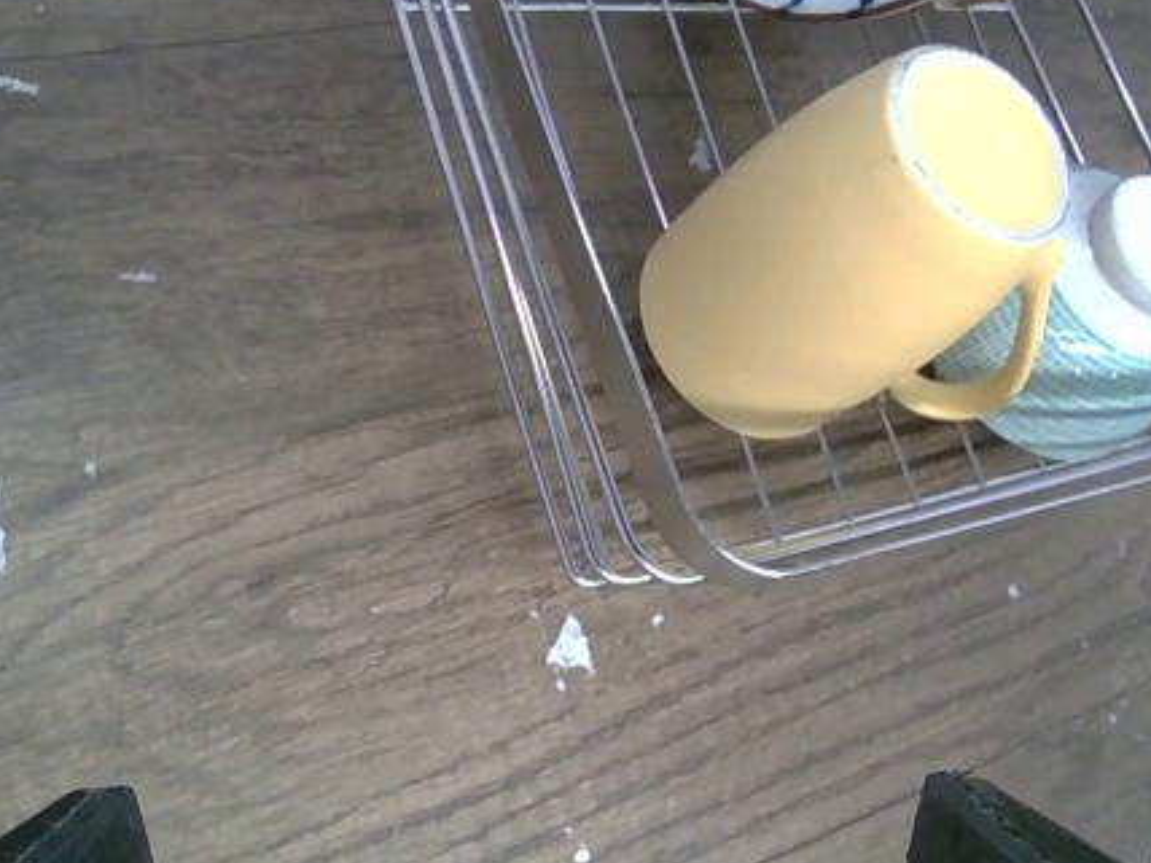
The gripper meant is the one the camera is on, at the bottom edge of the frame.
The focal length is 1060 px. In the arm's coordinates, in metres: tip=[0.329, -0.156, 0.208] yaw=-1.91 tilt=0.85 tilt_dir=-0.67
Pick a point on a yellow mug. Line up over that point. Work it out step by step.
Yellow mug: at (875, 227)
Spot straight below the gripper: (266, 857)
Error right in the image ~ 0.117 m
Error up in the image ~ 0.139 m
Image right, in the arm's axes = (cos(yaw), sin(yaw)) = (cos(-1.91), sin(-1.91)) = (-0.333, -0.943)
Image up, in the arm's axes = (-sin(yaw), cos(yaw)) = (0.943, -0.333)
Move = error right * image right + error up * image up = 0.117 * (-0.333, -0.943) + 0.139 * (0.943, -0.333) = (0.092, -0.157) m
Target = tip + move = (0.329, -0.156) + (0.092, -0.157) = (0.421, -0.313) m
Length of the move = sqrt(0.092**2 + (-0.157)**2) = 0.182 m
Lined up before moving (within 0.02 m)? 0.182 >= 0.02, so no
